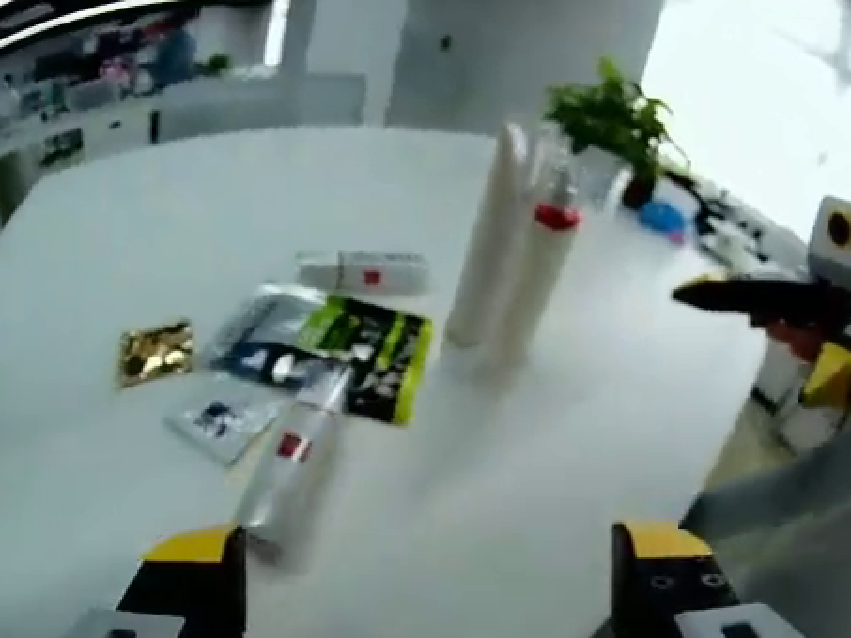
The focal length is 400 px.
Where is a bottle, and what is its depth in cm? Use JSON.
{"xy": [275, 507], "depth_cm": 16.9}
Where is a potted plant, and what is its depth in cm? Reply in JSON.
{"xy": [609, 115], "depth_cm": 78.5}
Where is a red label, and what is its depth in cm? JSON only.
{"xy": [292, 447], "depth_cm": 19.3}
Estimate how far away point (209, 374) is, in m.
0.25
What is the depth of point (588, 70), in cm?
182.8
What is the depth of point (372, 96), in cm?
237.7
